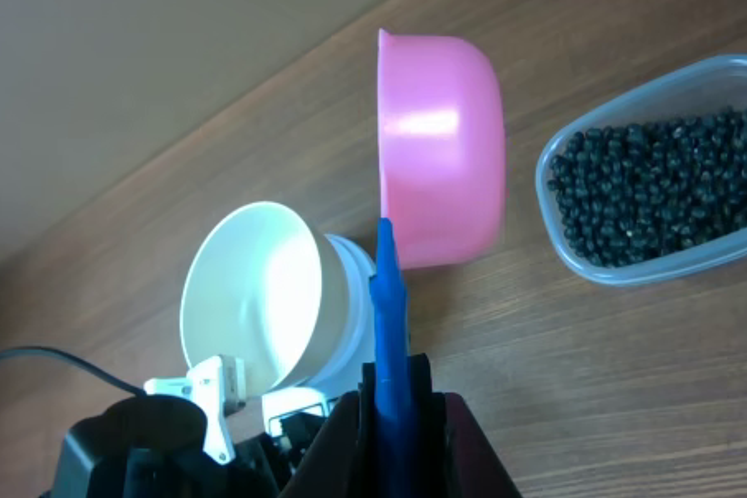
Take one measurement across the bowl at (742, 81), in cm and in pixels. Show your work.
Real size ~ 12.1 cm
Opposite edges: (650, 82), (723, 263)
Size in the image = sqrt((723 - 650)**2 + (263 - 82)**2) = 195 px
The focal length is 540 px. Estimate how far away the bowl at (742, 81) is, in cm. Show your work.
Distance from the camera = focal length * real size / size in the image = 540 * 12.1 / 195 = 33.5 cm
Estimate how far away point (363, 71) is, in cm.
59.2
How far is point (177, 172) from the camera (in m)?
0.737
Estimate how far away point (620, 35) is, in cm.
44.1
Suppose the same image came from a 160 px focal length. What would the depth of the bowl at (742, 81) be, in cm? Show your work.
Distance from the camera = focal length * real size / size in the image = 160 * 12.1 / 195 = 9.9 cm
